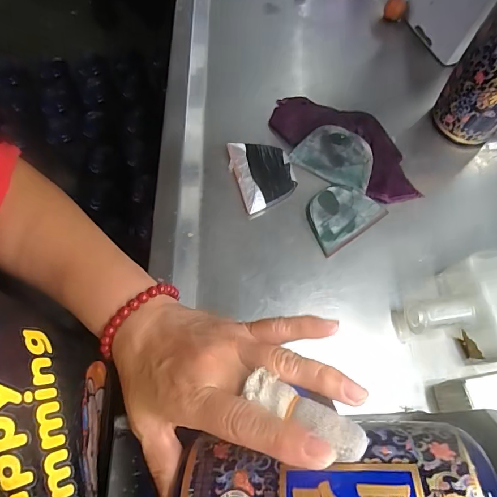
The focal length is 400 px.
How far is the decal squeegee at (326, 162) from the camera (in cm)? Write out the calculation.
Endpoints: (291, 150), (367, 188)
True size ~ 8.9 cm
Size in pixels = sqrt((367 - 291)**2 + (188 - 150)**2) = 85 px
Depth = focal length * true size / size in pixels = 400 * 8.9 / 85 = 41.9 cm
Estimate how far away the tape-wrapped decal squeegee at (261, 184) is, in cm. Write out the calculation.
Endpoints: (229, 142), (259, 214)
True size ~ 8.0 cm
Size in pixels = sqrt((259 - 229)**2 + (214 - 142)**2) = 78 px
Depth = focal length * true size / size in pixels = 400 * 8.0 / 78 = 41.0 cm
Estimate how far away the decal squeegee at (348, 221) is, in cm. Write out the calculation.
Endpoints: (322, 250), (383, 205)
True size ~ 7.7 cm
Size in pixels = sqrt((383 - 322)**2 + (250 - 205)**2) = 76 px
Depth = focal length * true size / size in pixels = 400 * 7.7 / 76 = 40.5 cm
